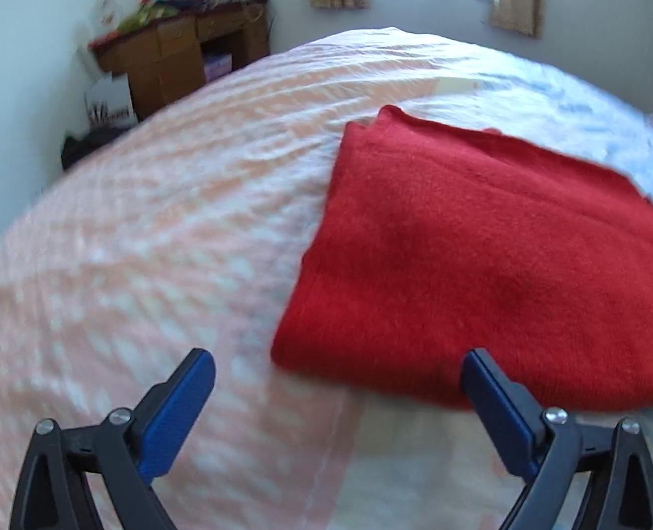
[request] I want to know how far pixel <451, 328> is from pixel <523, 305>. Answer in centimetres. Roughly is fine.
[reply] Roughly 4 centimetres.
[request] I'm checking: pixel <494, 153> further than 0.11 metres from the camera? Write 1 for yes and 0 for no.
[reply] 1
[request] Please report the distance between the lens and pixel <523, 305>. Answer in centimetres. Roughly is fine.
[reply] I'd estimate 12 centimetres.
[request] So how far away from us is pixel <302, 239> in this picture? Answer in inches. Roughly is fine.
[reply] Looks like 7 inches.
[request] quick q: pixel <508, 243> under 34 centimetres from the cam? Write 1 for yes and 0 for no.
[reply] 1
